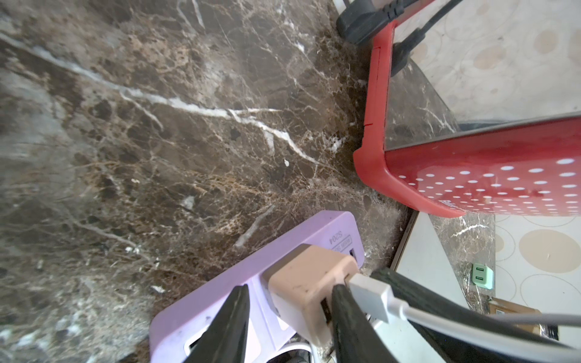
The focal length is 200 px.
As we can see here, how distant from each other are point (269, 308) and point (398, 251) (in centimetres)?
20.7

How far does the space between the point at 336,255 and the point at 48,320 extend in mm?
144

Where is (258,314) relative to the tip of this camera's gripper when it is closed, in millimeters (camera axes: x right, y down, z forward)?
(-18, 26, 28)

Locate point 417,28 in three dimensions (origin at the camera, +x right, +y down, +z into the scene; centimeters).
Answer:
(13.3, -14.7, 20.9)

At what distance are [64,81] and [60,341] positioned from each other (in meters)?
0.120

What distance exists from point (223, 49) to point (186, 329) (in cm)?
16.9

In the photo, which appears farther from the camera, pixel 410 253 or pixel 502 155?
pixel 410 253

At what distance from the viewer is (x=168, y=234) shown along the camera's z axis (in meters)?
0.125

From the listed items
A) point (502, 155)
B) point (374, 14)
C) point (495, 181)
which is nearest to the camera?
point (502, 155)

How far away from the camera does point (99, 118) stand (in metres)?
0.109

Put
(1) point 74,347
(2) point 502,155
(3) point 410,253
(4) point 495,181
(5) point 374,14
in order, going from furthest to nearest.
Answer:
(3) point 410,253
(5) point 374,14
(4) point 495,181
(2) point 502,155
(1) point 74,347

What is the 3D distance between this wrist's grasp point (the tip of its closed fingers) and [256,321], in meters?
0.044

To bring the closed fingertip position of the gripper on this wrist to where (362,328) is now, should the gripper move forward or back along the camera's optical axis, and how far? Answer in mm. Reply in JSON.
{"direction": "back", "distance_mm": 28}

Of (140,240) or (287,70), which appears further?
(287,70)

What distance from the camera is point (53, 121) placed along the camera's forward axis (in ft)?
0.327

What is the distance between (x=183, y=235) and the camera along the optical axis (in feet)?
0.426

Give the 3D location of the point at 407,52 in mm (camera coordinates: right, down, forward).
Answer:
(132, -133, 223)

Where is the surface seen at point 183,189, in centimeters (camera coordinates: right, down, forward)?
(-6.7, 0.5, 13.1)

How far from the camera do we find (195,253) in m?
0.133

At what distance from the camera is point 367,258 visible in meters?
0.238

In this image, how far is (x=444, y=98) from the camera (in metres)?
0.379

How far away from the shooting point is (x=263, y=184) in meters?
0.164

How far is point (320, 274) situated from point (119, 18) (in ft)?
0.573

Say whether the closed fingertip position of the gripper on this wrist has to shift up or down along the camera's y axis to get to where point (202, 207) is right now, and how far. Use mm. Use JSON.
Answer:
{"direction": "up", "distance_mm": 34}

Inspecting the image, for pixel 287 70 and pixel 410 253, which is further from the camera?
pixel 410 253

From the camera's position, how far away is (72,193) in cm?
10.2

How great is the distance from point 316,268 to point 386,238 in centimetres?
19.1
